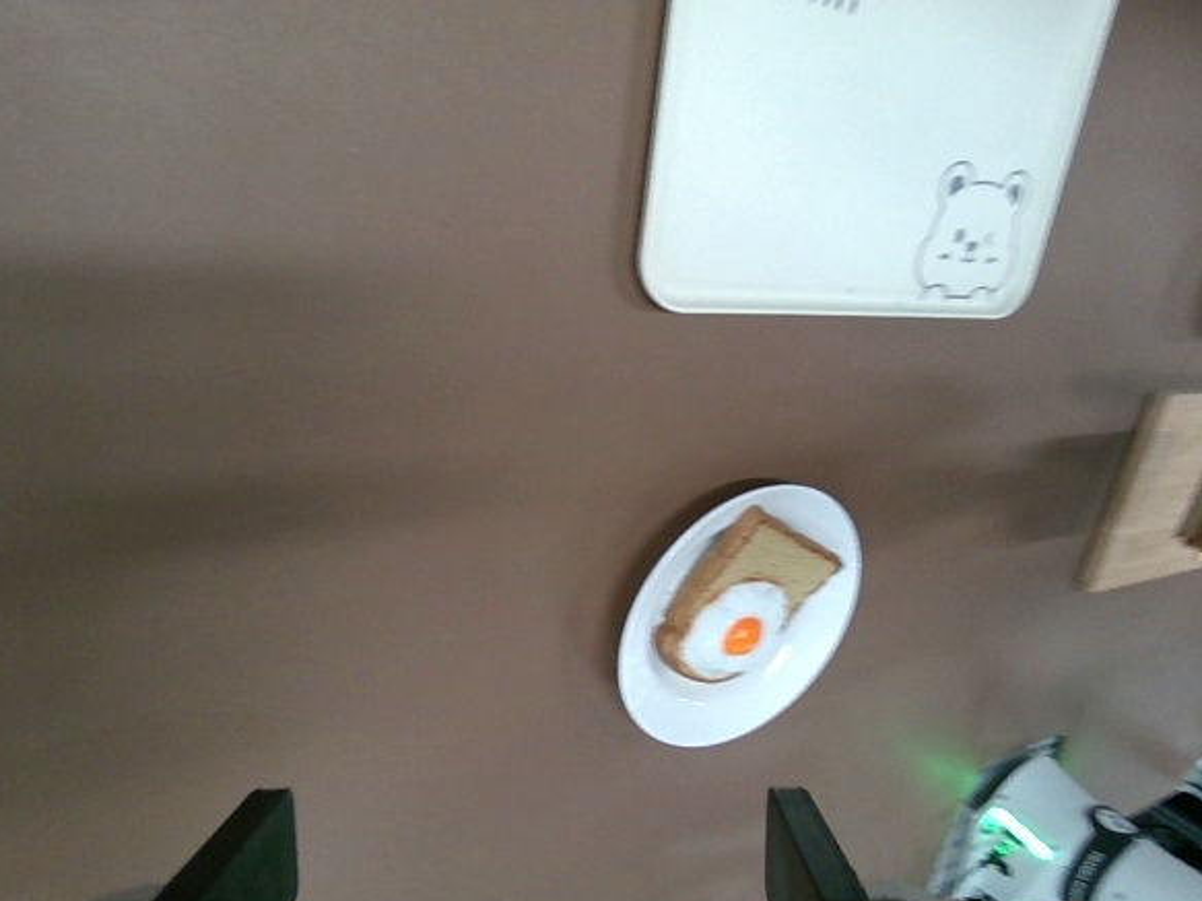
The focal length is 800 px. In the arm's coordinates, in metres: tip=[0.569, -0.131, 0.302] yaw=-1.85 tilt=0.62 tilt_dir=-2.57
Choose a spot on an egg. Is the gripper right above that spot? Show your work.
Egg: pixel (730, 640)
Where the gripper would land: (274, 390)
Gap right in the picture ≈ 0.276 m
Gap up in the picture ≈ -0.236 m
Picture right, in the arm's axes = (cos(yaw), sin(yaw)) = (cos(-1.85), sin(-1.85)) = (-0.276, -0.961)
Picture up, in the arm's axes = (-sin(yaw), cos(yaw)) = (0.961, -0.276)
Move = gap right × picture right + gap up × picture up = 0.276 × (-0.276, -0.961) + (-0.236) × (0.961, -0.276) = (-0.303, -0.200) m
Goal = tip + move = (0.569, -0.131) + (-0.303, -0.200) = (0.266, -0.331) m
Distance to move = √((-0.303)² + (-0.200)²) = 0.363 m
Lined up (within 0.02 m)? 0.363 ≥ 0.02, so no
